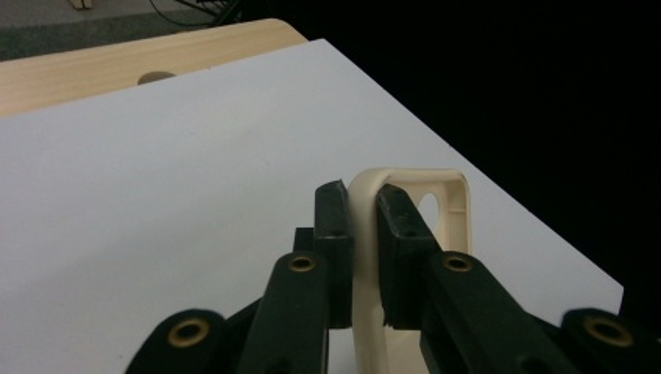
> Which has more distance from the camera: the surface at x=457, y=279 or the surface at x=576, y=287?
The surface at x=576, y=287.
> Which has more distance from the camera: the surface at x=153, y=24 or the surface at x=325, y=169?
The surface at x=153, y=24.
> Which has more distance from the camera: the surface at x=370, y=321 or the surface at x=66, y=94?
The surface at x=66, y=94.
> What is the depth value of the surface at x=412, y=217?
About 85mm.
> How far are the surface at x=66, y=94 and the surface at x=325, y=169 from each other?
About 268mm.
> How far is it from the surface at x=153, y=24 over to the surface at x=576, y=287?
About 1681mm.
